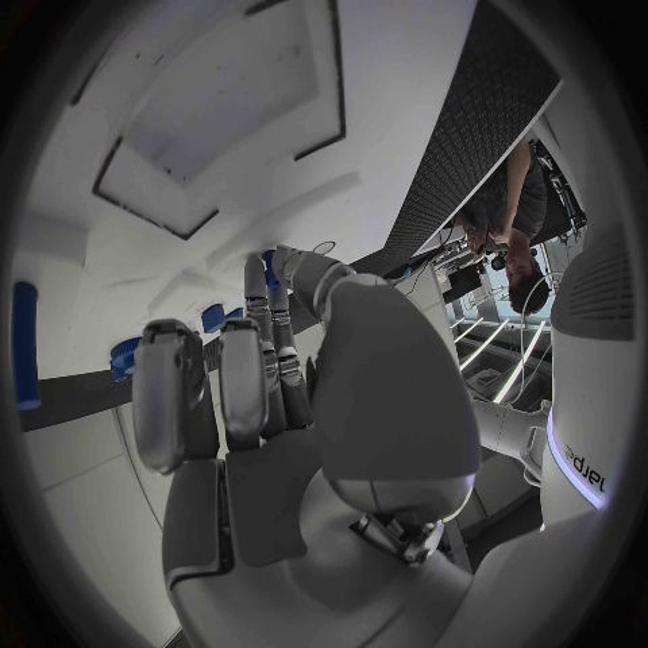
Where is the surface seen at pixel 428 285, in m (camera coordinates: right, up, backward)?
(0.846, 0.230, -1.271)

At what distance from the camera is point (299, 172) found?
0.075 metres

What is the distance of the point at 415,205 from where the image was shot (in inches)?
6.76

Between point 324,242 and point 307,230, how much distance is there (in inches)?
1.29

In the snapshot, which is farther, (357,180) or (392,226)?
(392,226)

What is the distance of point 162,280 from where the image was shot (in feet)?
0.297

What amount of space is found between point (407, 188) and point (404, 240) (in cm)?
17.0

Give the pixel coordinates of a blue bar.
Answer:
(26, 344)

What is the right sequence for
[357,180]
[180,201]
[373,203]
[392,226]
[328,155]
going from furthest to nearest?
[392,226] > [373,203] > [357,180] > [328,155] > [180,201]

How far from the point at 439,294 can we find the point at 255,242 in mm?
1512

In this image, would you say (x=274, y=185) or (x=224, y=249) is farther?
(x=224, y=249)

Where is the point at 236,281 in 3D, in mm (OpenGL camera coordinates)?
(-73, 28, -146)

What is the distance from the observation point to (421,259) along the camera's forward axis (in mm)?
589

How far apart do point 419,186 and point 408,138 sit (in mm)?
75

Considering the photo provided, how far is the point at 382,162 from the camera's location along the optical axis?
9.1cm

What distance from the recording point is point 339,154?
0.249ft

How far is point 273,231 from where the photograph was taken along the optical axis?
10.9 cm

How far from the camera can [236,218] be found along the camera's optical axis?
0.270ft
